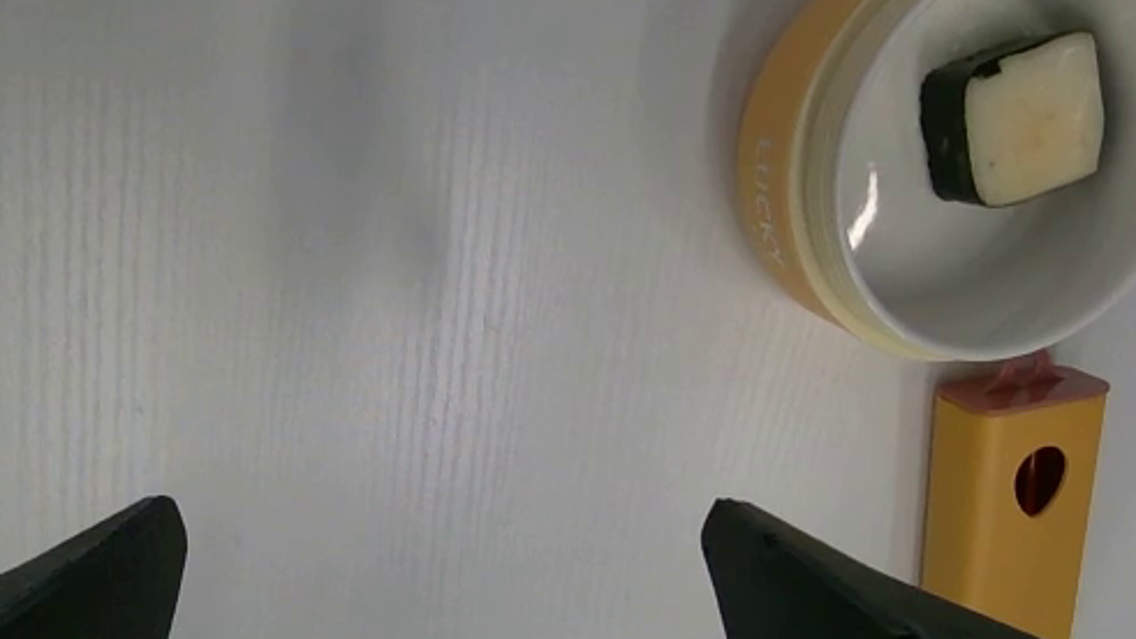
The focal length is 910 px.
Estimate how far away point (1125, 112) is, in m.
0.25
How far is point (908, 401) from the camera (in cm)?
31.9
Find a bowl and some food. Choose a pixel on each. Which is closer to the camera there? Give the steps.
Bowl: at (933, 278), depth ≈ 29.5 cm
Food: at (1009, 112), depth ≈ 25.0 cm
Compare the depths: 25.0 < 29.5
Answer: food
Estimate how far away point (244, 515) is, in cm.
29.1
